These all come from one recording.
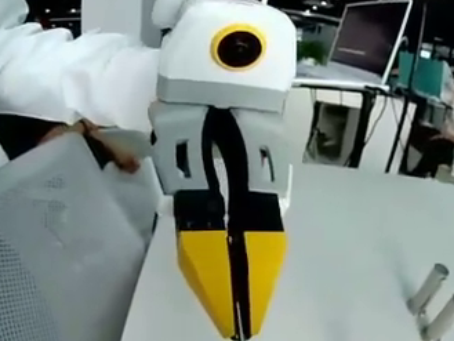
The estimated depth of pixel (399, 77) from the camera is 159.9 cm.
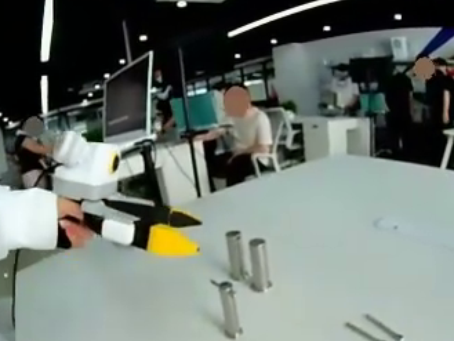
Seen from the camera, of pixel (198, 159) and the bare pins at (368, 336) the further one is pixel (198, 159).
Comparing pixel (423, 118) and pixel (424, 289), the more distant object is pixel (423, 118).
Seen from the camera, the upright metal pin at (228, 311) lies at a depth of 25.0 cm.
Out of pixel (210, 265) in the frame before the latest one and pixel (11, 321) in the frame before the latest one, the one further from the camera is pixel (11, 321) in the frame before the latest one.
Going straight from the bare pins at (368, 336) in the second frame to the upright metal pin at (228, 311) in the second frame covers 14.2 cm.
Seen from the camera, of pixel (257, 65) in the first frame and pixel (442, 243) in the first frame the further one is pixel (442, 243) in the first frame.
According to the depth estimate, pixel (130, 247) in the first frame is 31.5 cm from the camera.
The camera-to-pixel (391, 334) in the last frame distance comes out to 21.9 cm.
